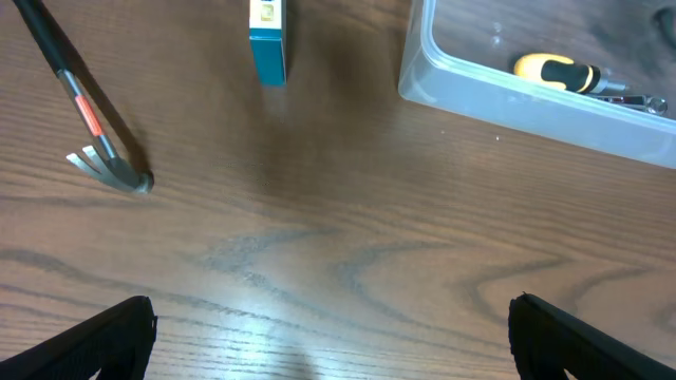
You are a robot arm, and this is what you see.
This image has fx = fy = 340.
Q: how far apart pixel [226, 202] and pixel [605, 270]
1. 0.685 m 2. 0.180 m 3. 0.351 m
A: 3
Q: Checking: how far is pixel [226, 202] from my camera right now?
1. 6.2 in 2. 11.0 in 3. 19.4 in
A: 2
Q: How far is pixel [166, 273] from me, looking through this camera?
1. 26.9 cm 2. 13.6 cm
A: 1
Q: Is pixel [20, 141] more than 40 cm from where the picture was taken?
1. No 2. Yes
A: 1
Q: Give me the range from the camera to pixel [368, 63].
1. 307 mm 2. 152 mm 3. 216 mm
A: 1
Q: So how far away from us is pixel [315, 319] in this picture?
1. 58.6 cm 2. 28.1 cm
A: 2
